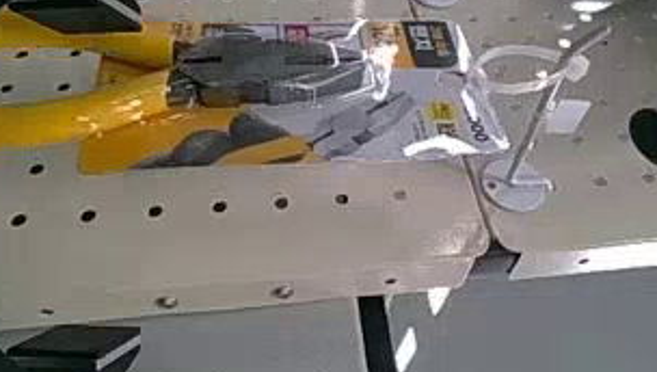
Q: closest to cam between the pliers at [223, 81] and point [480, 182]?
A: The pliers at [223, 81] is nearer.
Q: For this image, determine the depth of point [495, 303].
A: Somewhere near 9.4 inches.
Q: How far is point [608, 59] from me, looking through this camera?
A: Maybe 11.8 inches.
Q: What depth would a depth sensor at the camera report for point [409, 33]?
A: Depth: 7.2 inches.
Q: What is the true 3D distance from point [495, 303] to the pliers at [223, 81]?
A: It comes to 6.9 inches.
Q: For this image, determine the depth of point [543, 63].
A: Looks like 11.6 inches.
